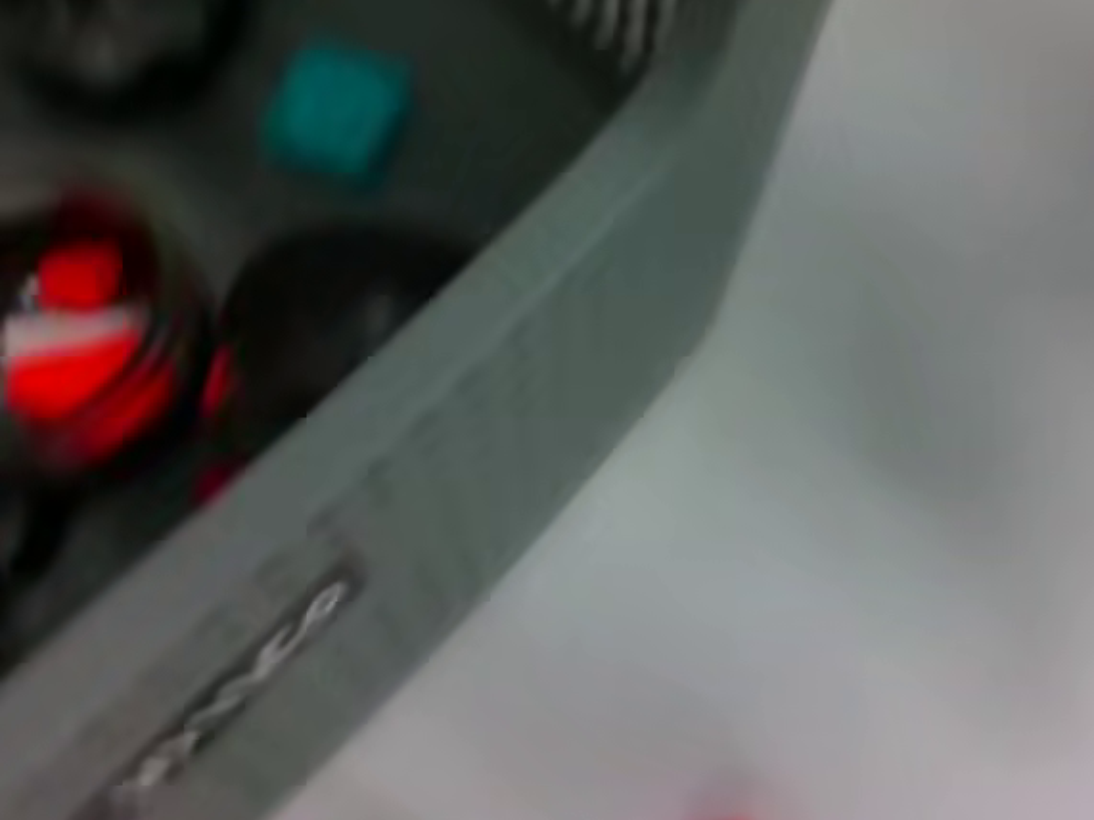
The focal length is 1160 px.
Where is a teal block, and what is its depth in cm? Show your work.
Pixel: (334, 108)
Edges: (276, 90), (401, 130)
Size in the image = √((401 − 276)² + (130 − 90)²) = 131 px
Actual size ≈ 4.0 cm
Depth = focal length × actual size / size in the image = 1160 × 4.0 / 131 = 35.4 cm
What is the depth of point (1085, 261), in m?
0.366
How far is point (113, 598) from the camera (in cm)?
15.6
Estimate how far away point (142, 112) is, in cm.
36.5
